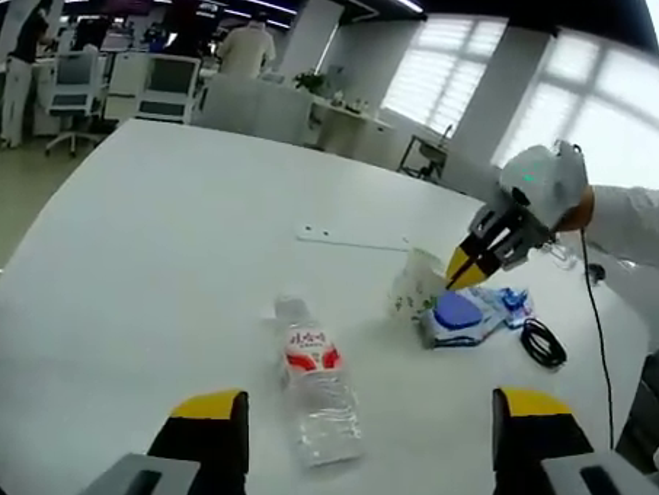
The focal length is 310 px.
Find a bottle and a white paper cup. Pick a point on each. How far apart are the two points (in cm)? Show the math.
Bottle: pixel (319, 393), depth ≈ 22.6 cm
White paper cup: pixel (418, 284), depth ≈ 35.2 cm
Gap across the image ≈ 12.4 cm
Depth gap = 35.2 - 22.6 = 12.6 cm
Distance = √(gap across the image² + depth gap²) = √(12.4² + 12.6²) = 17.7 cm
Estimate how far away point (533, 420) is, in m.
0.078
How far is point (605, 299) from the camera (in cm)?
116.6
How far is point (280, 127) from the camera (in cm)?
111.1
